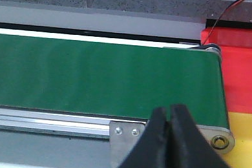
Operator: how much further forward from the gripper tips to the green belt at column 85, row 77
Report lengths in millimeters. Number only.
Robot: 217
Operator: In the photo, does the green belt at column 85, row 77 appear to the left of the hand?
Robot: yep
